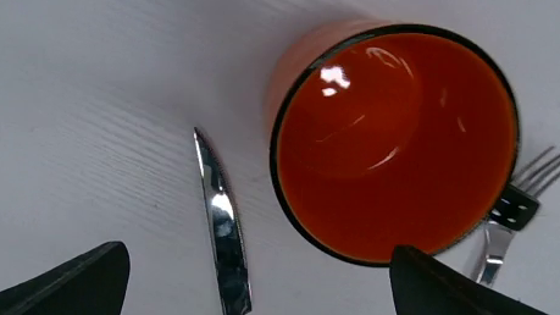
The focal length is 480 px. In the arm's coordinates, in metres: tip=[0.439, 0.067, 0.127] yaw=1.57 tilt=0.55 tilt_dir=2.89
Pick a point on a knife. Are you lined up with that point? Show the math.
Knife: pixel (221, 205)
Where the gripper would land: (237, 164)
Gap right in the picture ≈ -0.009 m
Gap up in the picture ≈ -0.022 m
Picture right, in the arm's axes = (cos(yaw), sin(yaw)) = (cos(1.57), sin(1.57)) = (0.001, 1.000)
Picture up, in the arm's axes = (-sin(yaw), cos(yaw)) = (-1.000, 0.001)
Move = gap right * picture right + gap up * picture up = -0.009 * (0.001, 1.000) + (-0.022) * (-1.000, 0.001) = (0.022, -0.009) m
New position = tip + move = (0.439, 0.067) + (0.022, -0.009) = (0.461, 0.058) m
Length of the move = sqrt(0.022^2 + (-0.009)^2) = 0.024 m
Lined up (within 0.02 m)? 0.024 >= 0.02, so no
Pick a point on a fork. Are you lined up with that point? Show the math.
Fork: pixel (514, 211)
Where the gripper would land: (237, 164)
Gap right in the picture ≈ 0.152 m
Gap up in the picture ≈ -0.030 m
Picture right, in the arm's axes = (cos(yaw), sin(yaw)) = (cos(1.57), sin(1.57)) = (0.001, 1.000)
Picture up, in the arm's axes = (-sin(yaw), cos(yaw)) = (-1.000, 0.001)
Move = gap right * picture right + gap up * picture up = 0.152 * (0.001, 1.000) + (-0.030) * (-1.000, 0.001) = (0.030, 0.152) m
New position = tip + move = (0.439, 0.067) + (0.030, 0.152) = (0.469, 0.219) m
Length of the move = sqrt(0.030^2 + 0.152^2) = 0.155 m
Lined up (within 0.02 m)? 0.155 >= 0.02, so no
